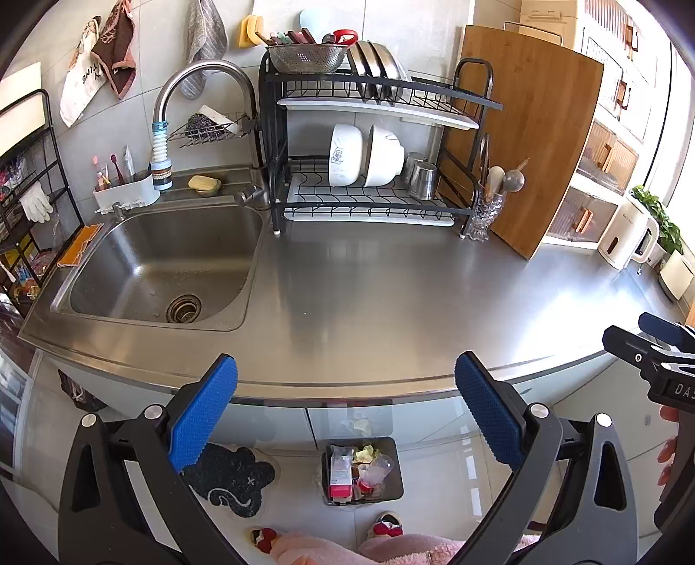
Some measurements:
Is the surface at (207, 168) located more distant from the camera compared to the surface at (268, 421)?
yep
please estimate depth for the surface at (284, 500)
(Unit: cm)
about 74.3 cm
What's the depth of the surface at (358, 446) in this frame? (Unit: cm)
about 68.3 cm
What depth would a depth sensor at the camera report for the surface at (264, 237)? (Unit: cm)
about 51.7 cm
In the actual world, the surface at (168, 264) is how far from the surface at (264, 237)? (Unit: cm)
about 45.9 cm
